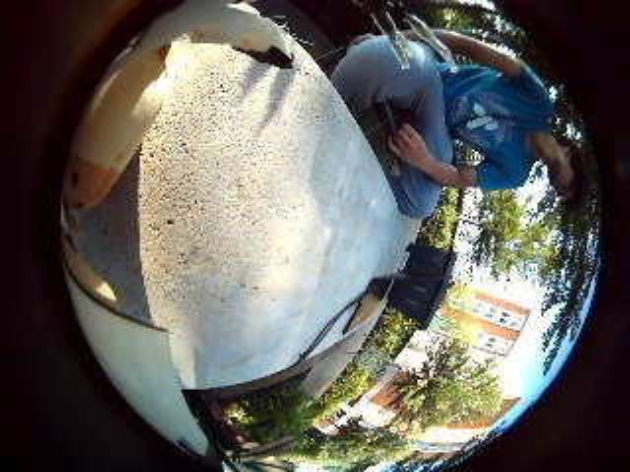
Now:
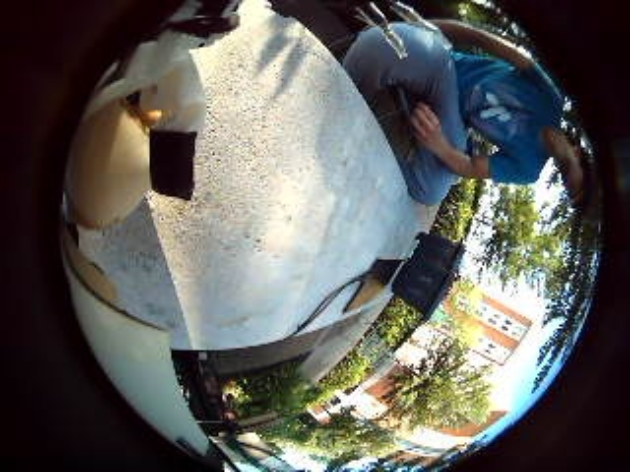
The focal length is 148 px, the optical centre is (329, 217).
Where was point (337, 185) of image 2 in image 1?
[333, 218]
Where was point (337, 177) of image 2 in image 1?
[333, 210]
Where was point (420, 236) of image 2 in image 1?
[410, 248]
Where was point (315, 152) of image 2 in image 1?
[310, 187]
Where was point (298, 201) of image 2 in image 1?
[294, 241]
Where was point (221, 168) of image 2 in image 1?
[207, 217]
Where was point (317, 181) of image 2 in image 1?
[313, 218]
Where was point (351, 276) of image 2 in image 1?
[349, 300]
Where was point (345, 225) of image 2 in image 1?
[342, 254]
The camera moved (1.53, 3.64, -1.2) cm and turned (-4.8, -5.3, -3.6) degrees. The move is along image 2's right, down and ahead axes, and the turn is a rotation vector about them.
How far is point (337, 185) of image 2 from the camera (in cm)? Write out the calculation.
In image 1: (333, 218)
Lens distortion: small
With the camera's turn undone = (333, 218) rotated by (4.8, 5.3, 3.6) degrees = (347, 206)
Shift in y = 206 - 185 = 21 px
Pixels from centre = 206 - 217 = -11 px
Depth = (focal length · move down - pixels from centre · move ahead) / shift = (148 · 3.64 - (-11) · (-1.2)) / 21 = (538.72 - 13.2) / 21 = 525.52 / 21 = 25.0 cm
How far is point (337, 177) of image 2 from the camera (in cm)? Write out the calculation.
In image 1: (333, 210)
Lens distortion: small
With the camera's turn undone = (333, 210) rotated by (4.8, 5.3, 3.6) degrees = (348, 198)
Shift in y = 198 - 177 = 21 px
Pixels from centre = 198 - 217 = -19 px
Depth = (focal length · move down - pixels from centre · move ahead) / shift = (148 · 3.64 - (-19) · (-1.2)) / 21 = (538.72 - 22.8) / 21 = 515.92 / 21 = 24.6 cm
